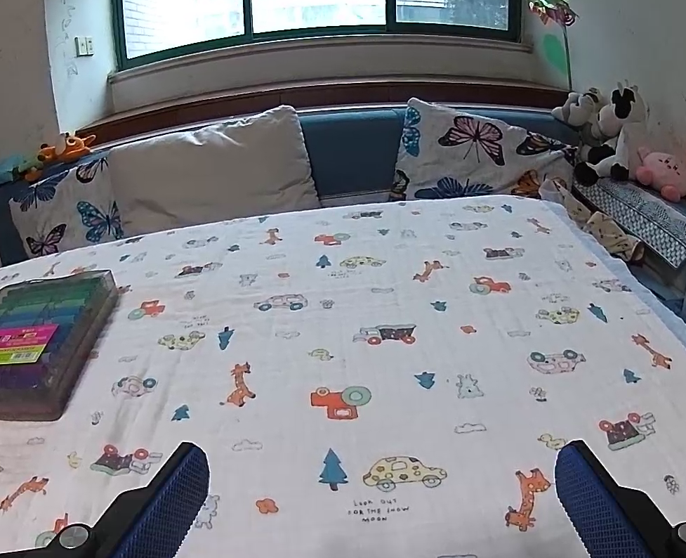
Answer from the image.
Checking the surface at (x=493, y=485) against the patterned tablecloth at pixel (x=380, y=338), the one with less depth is the surface at (x=493, y=485).
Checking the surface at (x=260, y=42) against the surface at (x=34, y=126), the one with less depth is the surface at (x=34, y=126).
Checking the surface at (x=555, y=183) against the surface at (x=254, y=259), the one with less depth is the surface at (x=254, y=259).
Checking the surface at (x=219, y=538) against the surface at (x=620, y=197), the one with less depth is the surface at (x=219, y=538).
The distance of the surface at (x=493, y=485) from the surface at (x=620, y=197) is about 1246 mm.
